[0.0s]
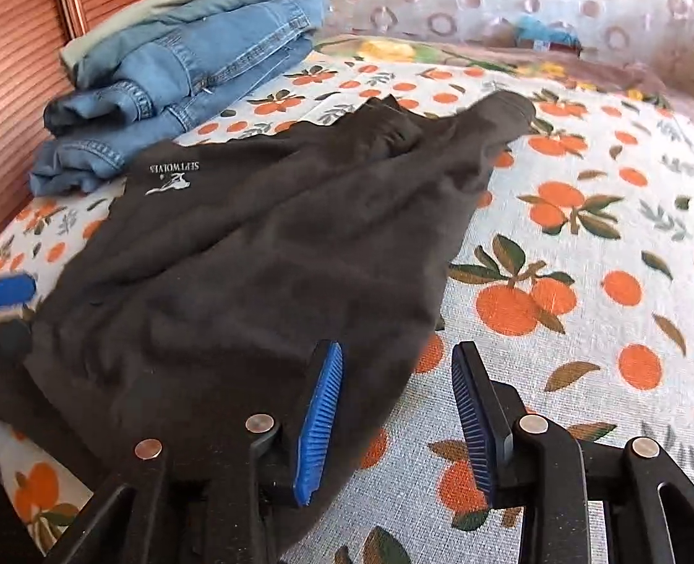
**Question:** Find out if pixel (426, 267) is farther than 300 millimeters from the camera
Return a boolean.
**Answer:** false

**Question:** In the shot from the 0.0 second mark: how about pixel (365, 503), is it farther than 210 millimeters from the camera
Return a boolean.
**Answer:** false

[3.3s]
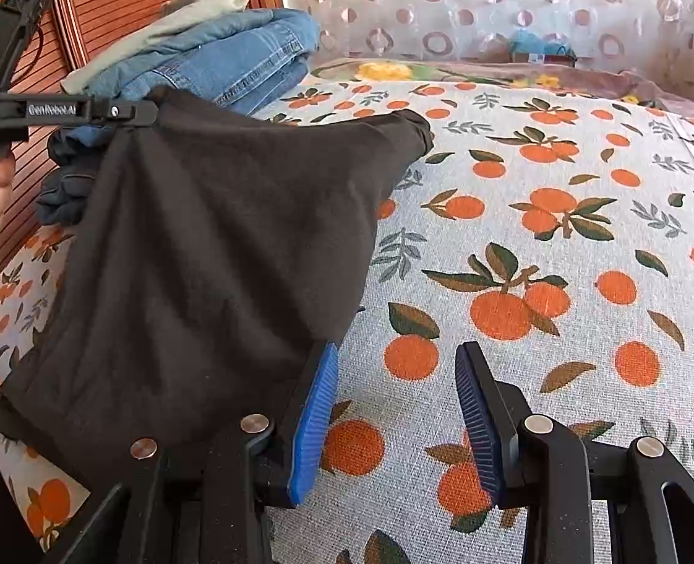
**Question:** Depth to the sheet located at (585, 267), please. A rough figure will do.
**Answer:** approximately 157 millimeters

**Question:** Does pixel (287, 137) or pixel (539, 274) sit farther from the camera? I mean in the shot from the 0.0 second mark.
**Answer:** pixel (287, 137)

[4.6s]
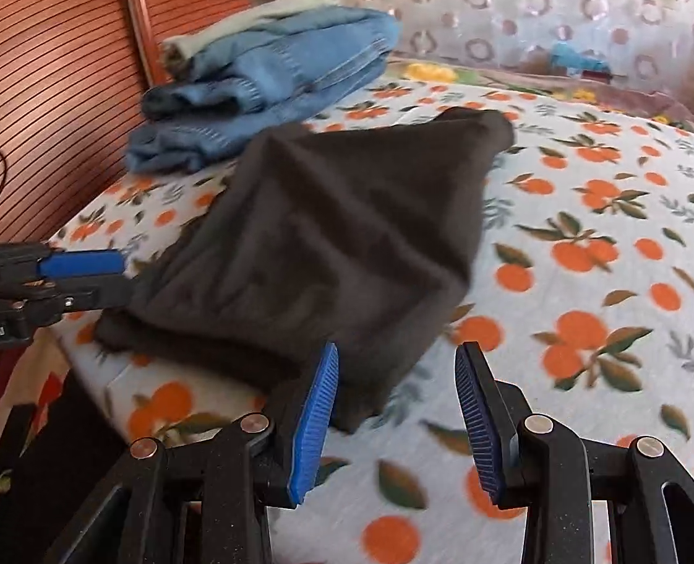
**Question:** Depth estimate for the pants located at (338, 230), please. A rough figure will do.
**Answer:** approximately 231 millimeters

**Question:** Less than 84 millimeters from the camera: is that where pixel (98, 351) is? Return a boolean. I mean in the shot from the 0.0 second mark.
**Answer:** false

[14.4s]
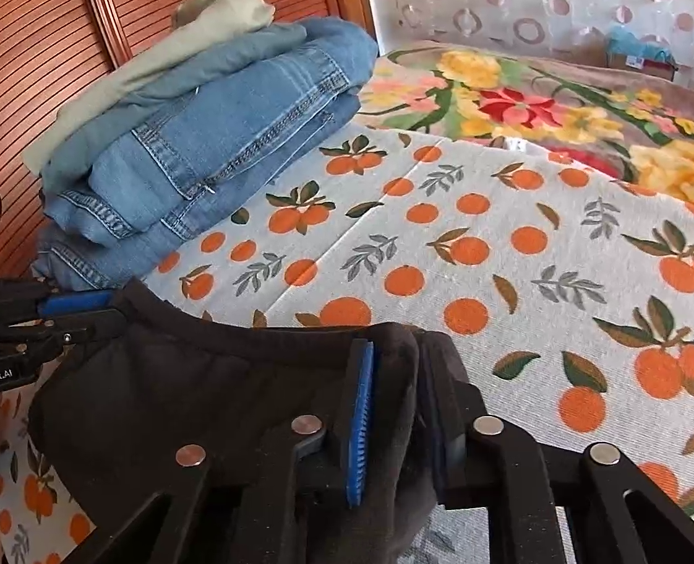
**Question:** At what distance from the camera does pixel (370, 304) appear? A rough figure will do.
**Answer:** approximately 197 millimeters

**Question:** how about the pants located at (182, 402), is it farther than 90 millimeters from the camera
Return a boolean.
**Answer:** true

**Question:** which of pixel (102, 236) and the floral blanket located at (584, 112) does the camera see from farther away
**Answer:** the floral blanket located at (584, 112)

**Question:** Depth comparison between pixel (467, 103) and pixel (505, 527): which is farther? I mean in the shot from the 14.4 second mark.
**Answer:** pixel (467, 103)

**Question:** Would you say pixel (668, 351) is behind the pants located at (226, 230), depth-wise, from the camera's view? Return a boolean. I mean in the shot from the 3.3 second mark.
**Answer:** false

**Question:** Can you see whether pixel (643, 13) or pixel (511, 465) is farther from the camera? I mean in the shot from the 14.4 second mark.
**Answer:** pixel (643, 13)

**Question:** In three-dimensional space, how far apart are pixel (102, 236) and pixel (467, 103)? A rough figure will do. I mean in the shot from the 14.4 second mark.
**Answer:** approximately 859 millimeters

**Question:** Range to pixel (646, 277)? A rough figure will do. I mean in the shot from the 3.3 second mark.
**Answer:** approximately 143 millimeters

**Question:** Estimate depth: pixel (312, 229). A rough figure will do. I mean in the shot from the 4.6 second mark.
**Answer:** approximately 236 millimeters

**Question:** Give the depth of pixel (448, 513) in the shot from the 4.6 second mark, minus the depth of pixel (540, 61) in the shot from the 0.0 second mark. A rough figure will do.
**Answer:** -846 millimeters

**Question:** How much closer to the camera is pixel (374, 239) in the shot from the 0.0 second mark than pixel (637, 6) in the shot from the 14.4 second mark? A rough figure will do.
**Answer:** 800 millimeters

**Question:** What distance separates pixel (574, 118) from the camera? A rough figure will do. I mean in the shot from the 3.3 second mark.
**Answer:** approximately 260 millimeters

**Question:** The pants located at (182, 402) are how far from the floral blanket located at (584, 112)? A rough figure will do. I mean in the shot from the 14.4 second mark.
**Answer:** approximately 968 millimeters

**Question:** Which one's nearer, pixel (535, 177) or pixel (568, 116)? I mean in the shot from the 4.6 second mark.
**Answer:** pixel (535, 177)

